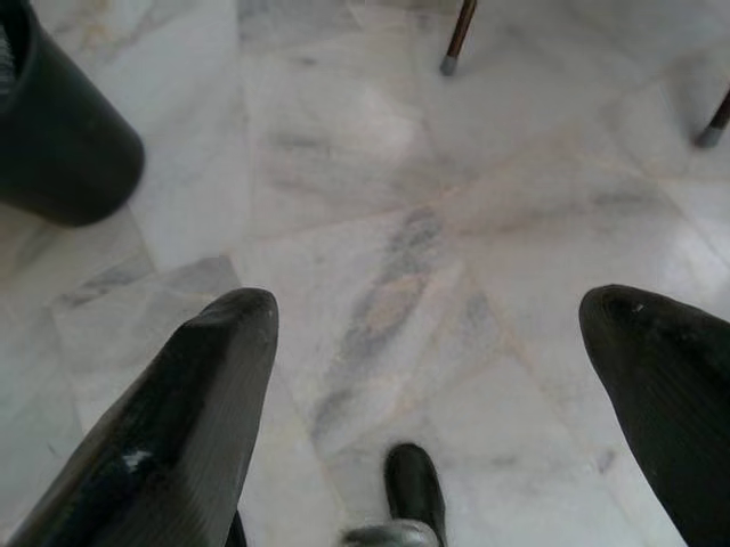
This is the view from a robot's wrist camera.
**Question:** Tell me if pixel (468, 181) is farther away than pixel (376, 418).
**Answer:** yes

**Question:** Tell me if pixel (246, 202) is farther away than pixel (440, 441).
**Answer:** yes

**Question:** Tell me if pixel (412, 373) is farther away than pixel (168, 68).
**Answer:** no

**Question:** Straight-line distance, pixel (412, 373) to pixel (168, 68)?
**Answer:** The real-world distance between pixel (412, 373) and pixel (168, 68) is approximately 74.5 centimetres.

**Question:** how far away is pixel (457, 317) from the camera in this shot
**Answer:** Relative to the camera, pixel (457, 317) sits at a depth of 68.3 centimetres.

